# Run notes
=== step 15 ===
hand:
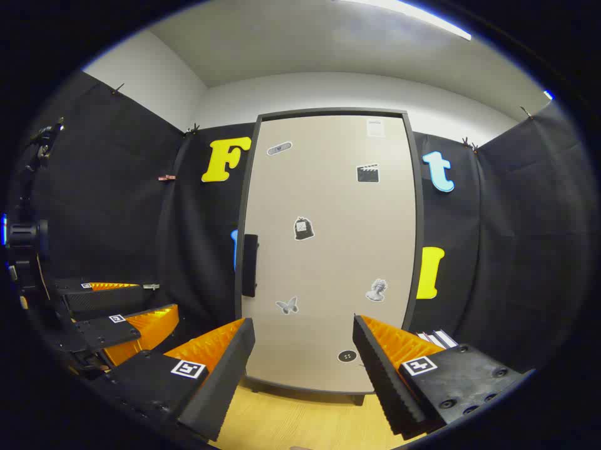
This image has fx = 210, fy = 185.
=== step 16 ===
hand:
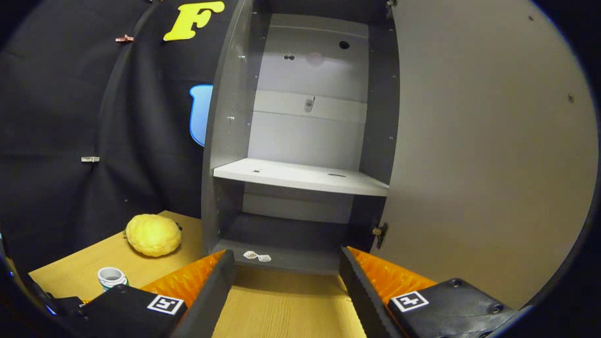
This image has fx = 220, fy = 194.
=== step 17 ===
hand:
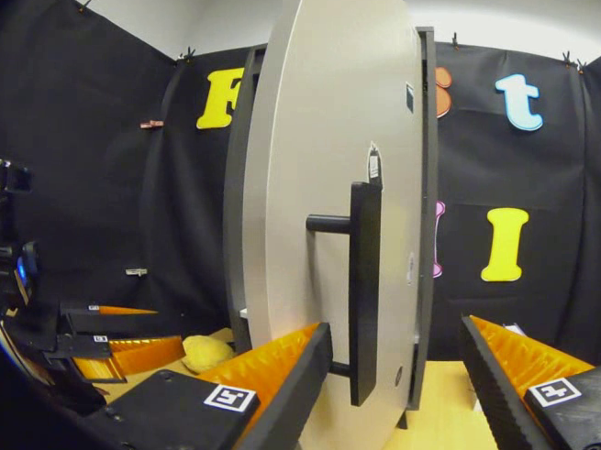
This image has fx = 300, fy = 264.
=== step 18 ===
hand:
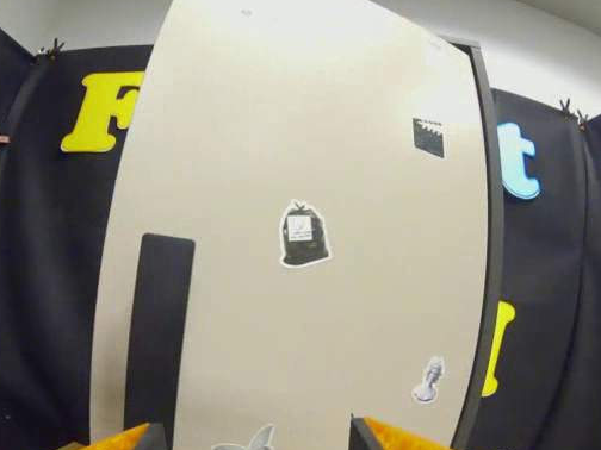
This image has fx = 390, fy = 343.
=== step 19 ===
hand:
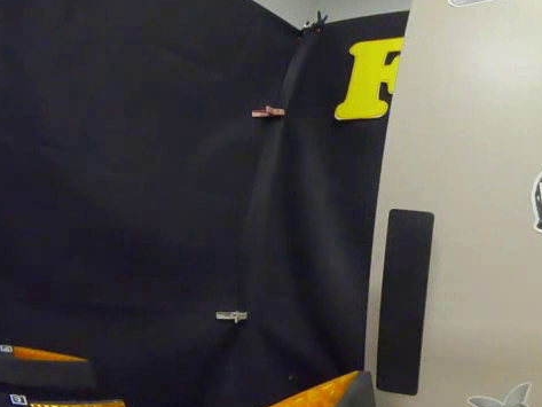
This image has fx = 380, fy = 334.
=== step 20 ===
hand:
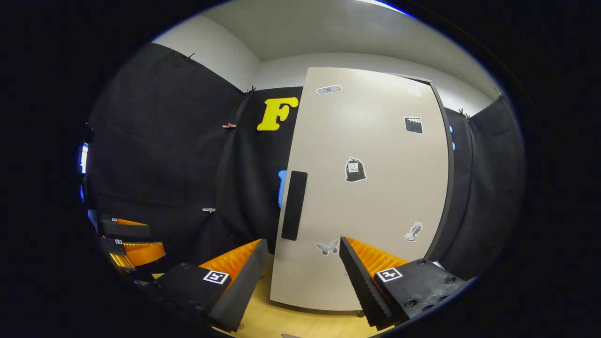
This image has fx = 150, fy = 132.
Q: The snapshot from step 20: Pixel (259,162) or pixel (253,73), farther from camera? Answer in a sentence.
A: As for pixel (259,162) and pixel (253,73), the farther away is pixel (253,73).
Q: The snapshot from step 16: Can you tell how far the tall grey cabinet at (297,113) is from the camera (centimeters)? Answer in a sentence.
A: From where the picture was taken, the tall grey cabinet at (297,113) is about 63.3 centimetres away.
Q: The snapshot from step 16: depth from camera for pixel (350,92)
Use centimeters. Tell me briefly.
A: Pixel (350,92) lies at roughly 62.9 centimetres from the camera.
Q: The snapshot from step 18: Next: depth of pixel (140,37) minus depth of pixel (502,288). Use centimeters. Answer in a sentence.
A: The camera's distance to pixel (140,37) is greater than its distance to pixel (502,288) by 24.4 centimetres.
